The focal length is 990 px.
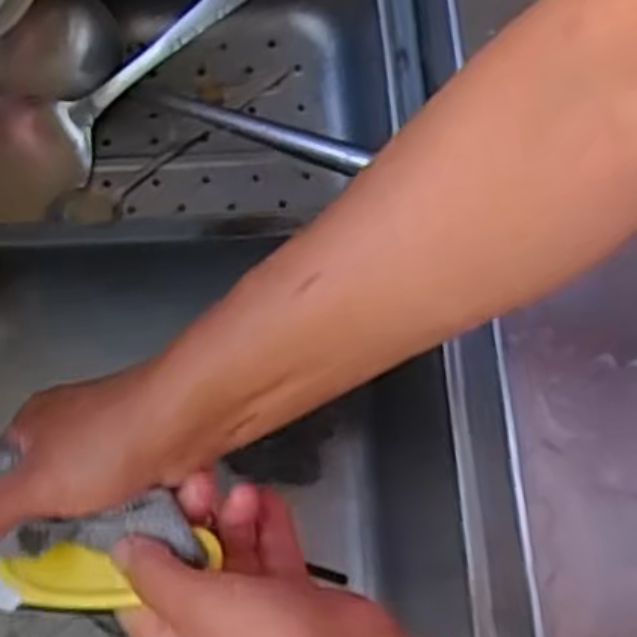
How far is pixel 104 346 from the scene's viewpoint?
75.9 centimetres

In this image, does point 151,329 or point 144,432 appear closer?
point 144,432

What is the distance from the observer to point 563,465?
53.6 cm

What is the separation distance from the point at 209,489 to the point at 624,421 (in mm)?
229

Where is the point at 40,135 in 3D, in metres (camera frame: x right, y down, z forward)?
(-0.183, -0.121, 0.633)

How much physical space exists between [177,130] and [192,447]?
0.328m

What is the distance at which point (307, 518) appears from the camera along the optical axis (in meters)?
0.720

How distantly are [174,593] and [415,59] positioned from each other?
375mm

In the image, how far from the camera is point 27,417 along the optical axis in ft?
1.431

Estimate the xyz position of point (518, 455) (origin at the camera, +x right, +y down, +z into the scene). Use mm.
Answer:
(100, 69, 539)

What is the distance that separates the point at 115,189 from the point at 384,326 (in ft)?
1.079

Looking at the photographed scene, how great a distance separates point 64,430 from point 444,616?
1.241 ft

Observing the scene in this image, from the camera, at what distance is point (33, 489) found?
420mm

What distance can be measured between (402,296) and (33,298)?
42.8cm

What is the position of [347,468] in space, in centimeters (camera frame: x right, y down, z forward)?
(1.8, 10.4, 72.1)

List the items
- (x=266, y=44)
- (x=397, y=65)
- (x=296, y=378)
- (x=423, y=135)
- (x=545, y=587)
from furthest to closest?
(x=266, y=44) → (x=397, y=65) → (x=545, y=587) → (x=296, y=378) → (x=423, y=135)

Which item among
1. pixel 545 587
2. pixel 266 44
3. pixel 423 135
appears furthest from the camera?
pixel 266 44

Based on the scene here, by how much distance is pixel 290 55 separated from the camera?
706mm

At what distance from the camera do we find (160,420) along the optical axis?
1.365 feet

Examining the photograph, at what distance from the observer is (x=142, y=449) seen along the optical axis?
41.8cm

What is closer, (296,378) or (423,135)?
(423,135)

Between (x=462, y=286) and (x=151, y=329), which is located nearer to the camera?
(x=462, y=286)

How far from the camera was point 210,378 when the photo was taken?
16.17 inches
